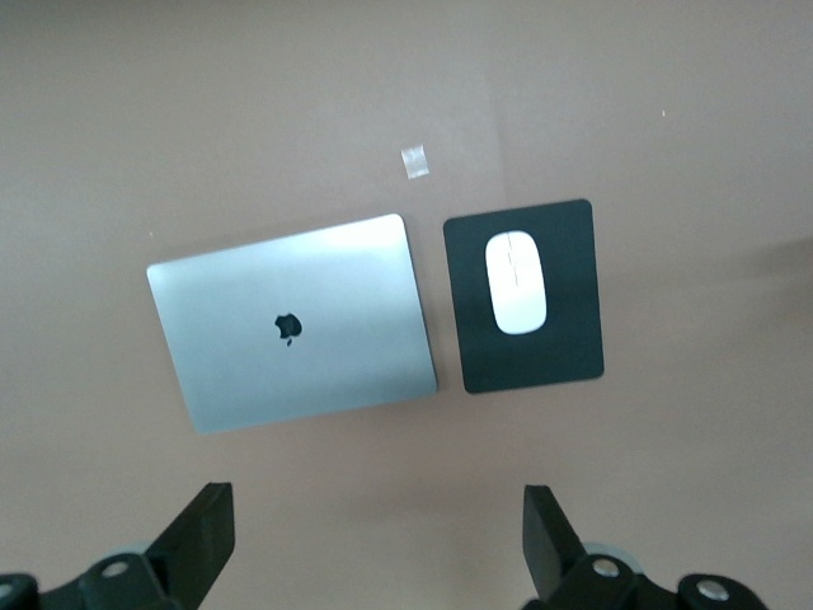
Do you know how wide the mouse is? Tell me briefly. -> Maybe 61 mm.
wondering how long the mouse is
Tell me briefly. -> It's 117 mm long.
